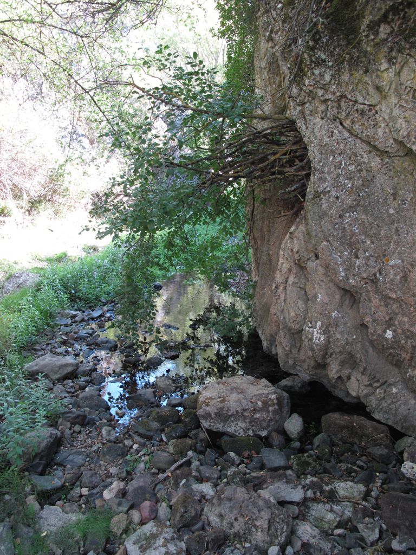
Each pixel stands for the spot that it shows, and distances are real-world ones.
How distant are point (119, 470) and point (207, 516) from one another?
1039 millimetres

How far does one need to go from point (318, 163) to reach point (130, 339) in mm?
3630

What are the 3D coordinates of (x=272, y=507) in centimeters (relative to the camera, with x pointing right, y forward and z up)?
(47, 310, -167)

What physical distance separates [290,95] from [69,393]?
13.9 ft

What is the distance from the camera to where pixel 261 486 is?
11.5 feet

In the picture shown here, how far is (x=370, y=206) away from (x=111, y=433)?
11.0 feet

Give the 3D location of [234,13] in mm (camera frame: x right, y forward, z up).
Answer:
(418, 6645, 4119)

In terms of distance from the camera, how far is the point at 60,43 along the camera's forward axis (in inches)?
288

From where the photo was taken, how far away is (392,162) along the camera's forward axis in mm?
3602

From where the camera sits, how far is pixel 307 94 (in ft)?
13.4

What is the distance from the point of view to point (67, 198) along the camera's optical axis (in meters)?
14.3

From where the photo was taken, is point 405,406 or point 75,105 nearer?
point 405,406

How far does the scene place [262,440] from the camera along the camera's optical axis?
14.1 ft

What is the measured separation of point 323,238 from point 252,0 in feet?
13.6

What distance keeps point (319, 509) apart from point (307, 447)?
2.95 ft

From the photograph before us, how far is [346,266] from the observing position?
3973 millimetres

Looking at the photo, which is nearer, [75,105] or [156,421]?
[156,421]

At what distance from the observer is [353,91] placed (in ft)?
12.2

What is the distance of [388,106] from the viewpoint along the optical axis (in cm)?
349

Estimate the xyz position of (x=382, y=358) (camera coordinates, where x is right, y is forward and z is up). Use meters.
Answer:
(1.64, 4.01, -0.76)

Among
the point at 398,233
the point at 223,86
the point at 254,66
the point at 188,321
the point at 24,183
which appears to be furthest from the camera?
the point at 24,183

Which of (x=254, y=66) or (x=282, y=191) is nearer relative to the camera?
(x=282, y=191)

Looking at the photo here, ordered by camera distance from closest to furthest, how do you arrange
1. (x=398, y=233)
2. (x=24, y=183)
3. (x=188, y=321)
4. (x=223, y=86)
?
(x=398, y=233), (x=223, y=86), (x=188, y=321), (x=24, y=183)
